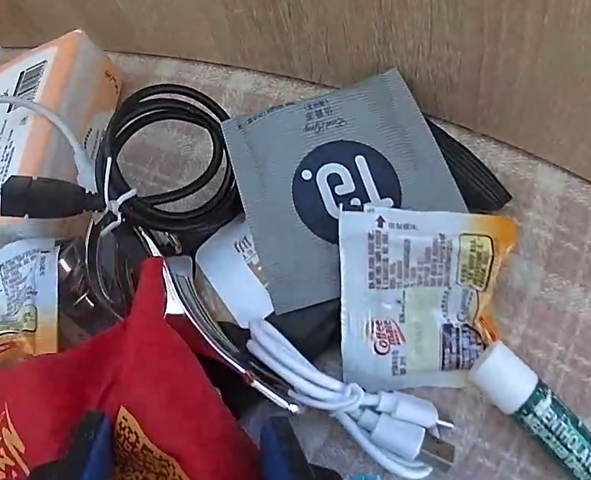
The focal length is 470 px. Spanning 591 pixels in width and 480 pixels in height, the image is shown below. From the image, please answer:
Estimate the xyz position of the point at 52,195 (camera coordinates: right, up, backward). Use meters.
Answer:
(-0.077, 0.016, -0.138)

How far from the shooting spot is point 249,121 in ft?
0.55

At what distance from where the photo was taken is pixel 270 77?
0.21m

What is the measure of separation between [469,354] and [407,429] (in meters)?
0.03

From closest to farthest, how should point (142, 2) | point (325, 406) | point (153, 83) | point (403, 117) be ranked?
point (325, 406) → point (403, 117) → point (142, 2) → point (153, 83)

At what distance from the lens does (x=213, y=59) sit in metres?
0.22

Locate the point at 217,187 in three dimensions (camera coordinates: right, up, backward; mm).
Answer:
(-30, 21, -182)

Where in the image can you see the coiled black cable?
(160, 154)

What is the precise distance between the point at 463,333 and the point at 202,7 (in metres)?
0.16

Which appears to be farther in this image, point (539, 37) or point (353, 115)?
point (353, 115)

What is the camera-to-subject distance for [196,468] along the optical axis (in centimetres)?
9.4

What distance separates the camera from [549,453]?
0.397 feet

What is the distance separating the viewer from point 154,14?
0.664 ft

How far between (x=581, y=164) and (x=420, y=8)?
0.08 m

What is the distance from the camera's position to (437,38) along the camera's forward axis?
0.481 feet

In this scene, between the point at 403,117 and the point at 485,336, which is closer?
the point at 485,336

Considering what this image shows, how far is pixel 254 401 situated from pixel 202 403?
0.157 feet

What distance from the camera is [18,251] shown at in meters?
0.15
